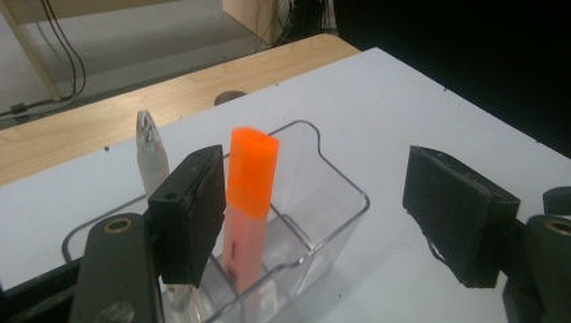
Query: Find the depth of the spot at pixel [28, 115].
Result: The distance between the lens and the spot at pixel [28, 115] is 48.0 inches.
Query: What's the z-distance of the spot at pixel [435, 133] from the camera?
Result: Seen from the camera, the spot at pixel [435, 133] lies at a depth of 13.1 inches.
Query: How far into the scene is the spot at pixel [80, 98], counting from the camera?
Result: Relative to the camera, the spot at pixel [80, 98] sits at a depth of 51.5 inches.
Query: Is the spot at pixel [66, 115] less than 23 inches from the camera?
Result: yes
